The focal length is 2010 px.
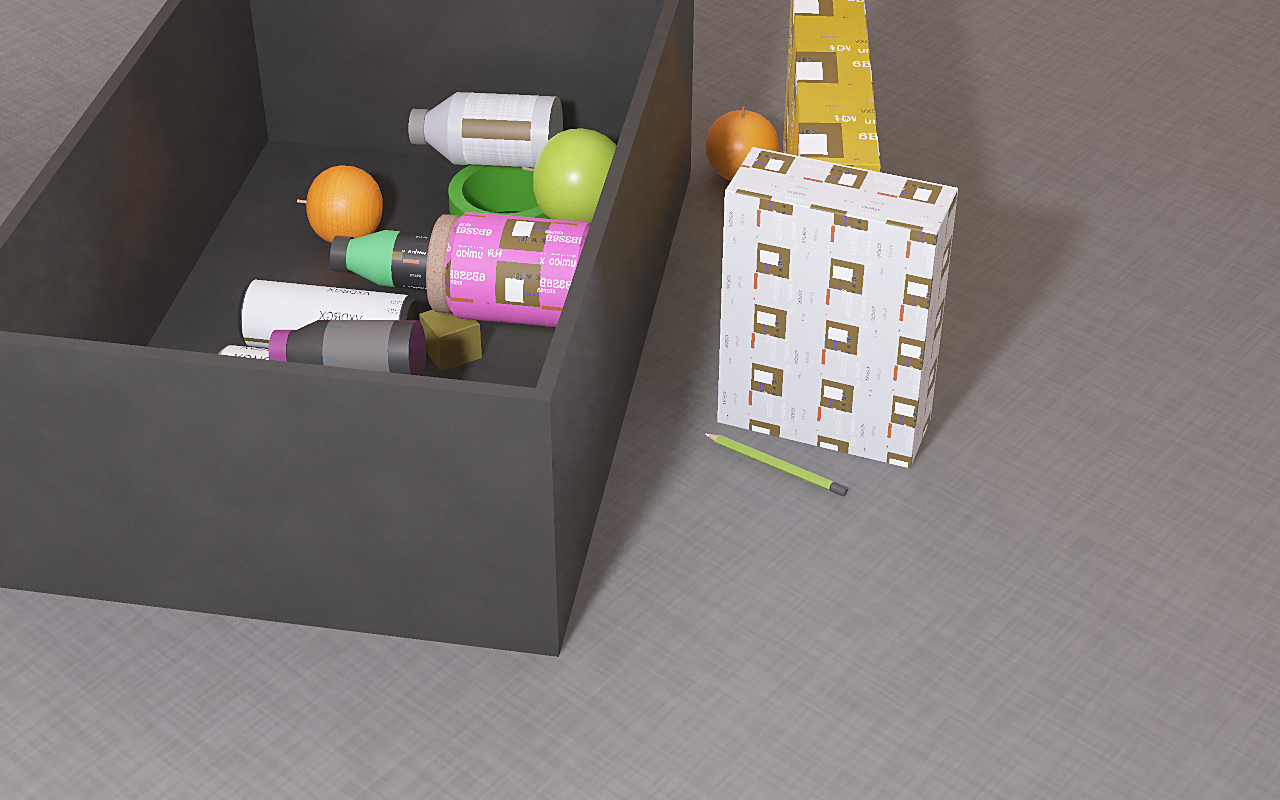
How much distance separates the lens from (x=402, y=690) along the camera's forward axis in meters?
1.315

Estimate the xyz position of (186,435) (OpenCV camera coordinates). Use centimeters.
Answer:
(-28.7, 2.2, 126.8)

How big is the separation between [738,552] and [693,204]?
44.4 cm

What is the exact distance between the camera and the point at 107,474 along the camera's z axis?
1302mm

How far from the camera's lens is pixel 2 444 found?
1301 millimetres

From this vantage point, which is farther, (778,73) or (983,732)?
(778,73)

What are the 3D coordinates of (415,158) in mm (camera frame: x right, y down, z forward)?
(-203, -218, 1813)

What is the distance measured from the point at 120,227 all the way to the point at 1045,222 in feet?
2.551

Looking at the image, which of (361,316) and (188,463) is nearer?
(188,463)

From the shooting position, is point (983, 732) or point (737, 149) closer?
point (983, 732)

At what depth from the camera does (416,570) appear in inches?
51.56

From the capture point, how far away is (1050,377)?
157.2cm

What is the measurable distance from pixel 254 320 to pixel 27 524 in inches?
11.13

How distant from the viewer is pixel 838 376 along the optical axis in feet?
4.786

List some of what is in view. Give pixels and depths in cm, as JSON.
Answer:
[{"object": "bottle", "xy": [354, 345], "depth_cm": 140.9}, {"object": "pencil", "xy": [779, 464], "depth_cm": 148.1}]

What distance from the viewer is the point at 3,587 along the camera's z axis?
1388 mm

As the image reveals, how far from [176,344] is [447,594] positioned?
0.409 m

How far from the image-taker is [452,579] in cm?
130.9
